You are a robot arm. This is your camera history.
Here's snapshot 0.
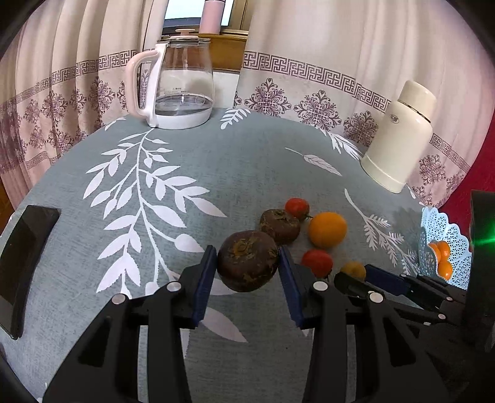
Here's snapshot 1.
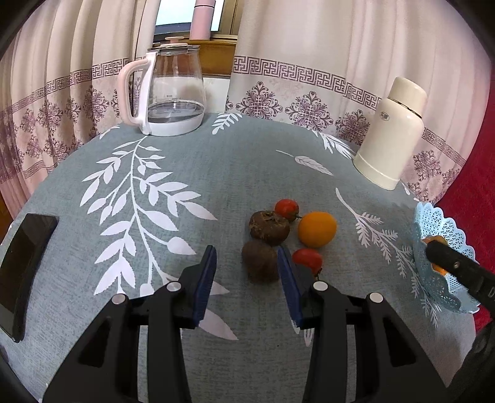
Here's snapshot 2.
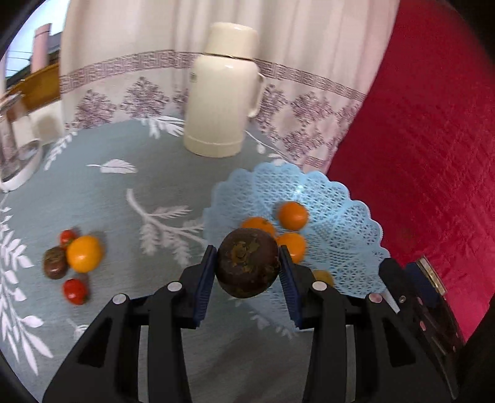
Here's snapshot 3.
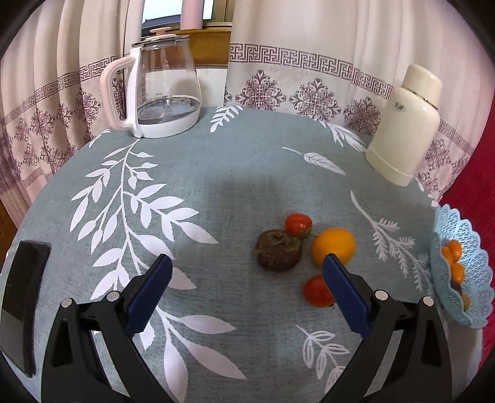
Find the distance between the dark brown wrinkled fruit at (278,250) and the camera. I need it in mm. 154mm
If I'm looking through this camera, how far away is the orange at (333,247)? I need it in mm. 150mm
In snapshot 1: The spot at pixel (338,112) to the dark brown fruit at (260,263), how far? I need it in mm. 529mm
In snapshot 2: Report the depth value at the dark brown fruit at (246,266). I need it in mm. 106mm
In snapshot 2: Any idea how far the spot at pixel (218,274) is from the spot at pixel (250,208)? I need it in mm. 141mm
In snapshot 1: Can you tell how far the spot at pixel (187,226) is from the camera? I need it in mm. 189mm
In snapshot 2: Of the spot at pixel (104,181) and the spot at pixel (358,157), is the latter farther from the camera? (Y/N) Y
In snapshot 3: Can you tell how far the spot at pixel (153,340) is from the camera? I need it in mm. 103mm
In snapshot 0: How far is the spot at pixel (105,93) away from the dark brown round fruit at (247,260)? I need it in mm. 672mm
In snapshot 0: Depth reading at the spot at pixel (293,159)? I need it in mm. 310mm
